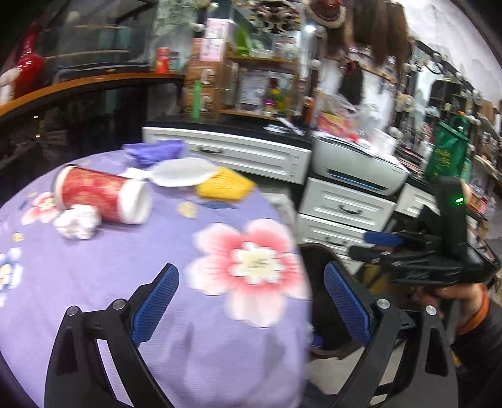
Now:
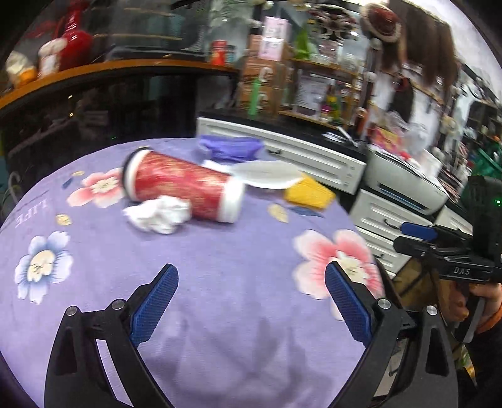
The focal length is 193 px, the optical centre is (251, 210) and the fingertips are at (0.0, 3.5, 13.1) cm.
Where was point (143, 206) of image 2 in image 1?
[62, 216]
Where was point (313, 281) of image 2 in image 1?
[207, 275]
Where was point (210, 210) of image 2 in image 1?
[113, 213]
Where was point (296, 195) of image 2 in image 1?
[208, 189]
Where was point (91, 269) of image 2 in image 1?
[34, 276]
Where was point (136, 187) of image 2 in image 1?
[63, 200]
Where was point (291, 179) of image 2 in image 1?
[205, 175]
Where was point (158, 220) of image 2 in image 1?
[77, 227]
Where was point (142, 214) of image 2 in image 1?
[62, 223]
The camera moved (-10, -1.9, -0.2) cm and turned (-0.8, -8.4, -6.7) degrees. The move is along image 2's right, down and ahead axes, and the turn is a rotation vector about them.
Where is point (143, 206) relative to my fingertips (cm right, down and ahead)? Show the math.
Match in image 1: (62, 216)
Lens distortion: too large to triangulate
Depth ≈ 20.4 cm
Right of the camera ≈ -12.9 cm
Down from the camera ≈ -0.5 cm
From the fingertips = (right, down, depth) - fingertips = (-12.9, -0.5, 20.4) - (0.0, 3.5, 13.1) = (-12.9, -4.0, 7.3) cm
Would the fingertips close on that exact spot? no
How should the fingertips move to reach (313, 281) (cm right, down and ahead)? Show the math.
Match in image 1: (207, 275)
Lens distortion: too large to triangulate
Depth ≈ 21.1 cm
Right of the camera ≈ 7.4 cm
Down from the camera ≈ 8.4 cm
From the fingertips = (right, down, depth) - fingertips = (7.4, 8.4, 21.1) - (0.0, 3.5, 13.1) = (7.4, 4.9, 8.0) cm
Would the fingertips close on that exact spot? no
